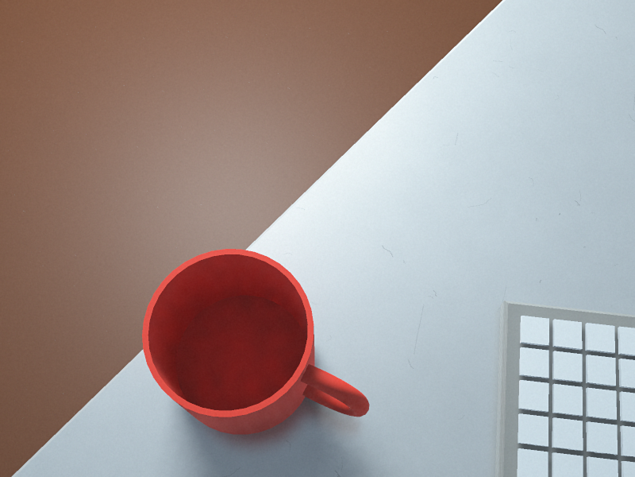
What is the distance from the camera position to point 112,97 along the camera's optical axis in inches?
54.14

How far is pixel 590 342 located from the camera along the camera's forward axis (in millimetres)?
431

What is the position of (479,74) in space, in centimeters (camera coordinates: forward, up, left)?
(51.5, 11.4, -11.2)

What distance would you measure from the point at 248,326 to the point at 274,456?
3.05 inches

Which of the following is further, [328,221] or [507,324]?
[328,221]

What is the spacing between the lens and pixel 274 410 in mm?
381

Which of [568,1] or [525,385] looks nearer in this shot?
[525,385]

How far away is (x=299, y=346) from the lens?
17.50 inches

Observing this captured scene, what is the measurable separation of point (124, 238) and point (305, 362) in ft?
3.183

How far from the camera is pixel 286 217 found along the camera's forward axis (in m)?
0.478

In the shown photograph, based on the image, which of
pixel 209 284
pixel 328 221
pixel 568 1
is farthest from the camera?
pixel 568 1

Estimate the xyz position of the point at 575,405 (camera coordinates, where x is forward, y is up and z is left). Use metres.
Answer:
(0.419, -0.094, -0.145)

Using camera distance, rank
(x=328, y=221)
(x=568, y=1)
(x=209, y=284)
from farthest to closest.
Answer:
1. (x=568, y=1)
2. (x=328, y=221)
3. (x=209, y=284)

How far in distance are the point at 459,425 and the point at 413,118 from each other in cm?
20.3

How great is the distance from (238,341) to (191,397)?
42 mm

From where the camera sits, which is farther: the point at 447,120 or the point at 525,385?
the point at 447,120

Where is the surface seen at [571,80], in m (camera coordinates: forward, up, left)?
(0.513, 0.109, -0.176)

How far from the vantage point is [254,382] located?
0.437m

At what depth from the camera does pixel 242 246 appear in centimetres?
127.1

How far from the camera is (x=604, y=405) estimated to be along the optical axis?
16.48 inches

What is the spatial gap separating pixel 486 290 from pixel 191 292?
0.181m

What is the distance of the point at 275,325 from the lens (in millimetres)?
449

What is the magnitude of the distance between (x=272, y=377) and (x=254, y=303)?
1.84 inches
